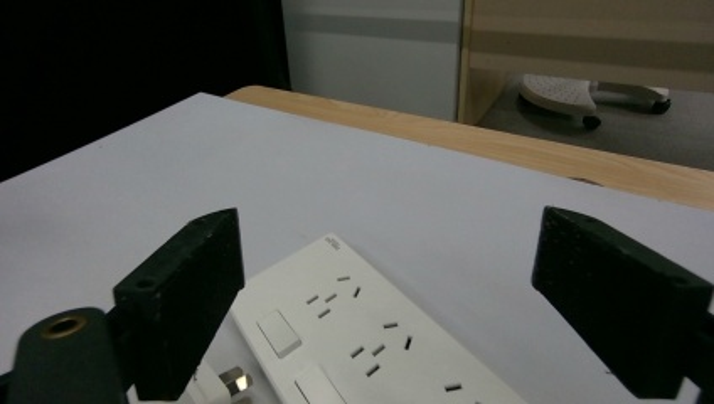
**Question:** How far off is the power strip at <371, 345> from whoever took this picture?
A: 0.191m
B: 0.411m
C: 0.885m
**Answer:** A

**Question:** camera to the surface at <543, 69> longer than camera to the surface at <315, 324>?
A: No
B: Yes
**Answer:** B

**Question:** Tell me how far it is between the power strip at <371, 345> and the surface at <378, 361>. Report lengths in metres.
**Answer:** 0.009m

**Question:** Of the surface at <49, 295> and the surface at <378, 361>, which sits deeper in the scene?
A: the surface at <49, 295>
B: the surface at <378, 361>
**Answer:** A

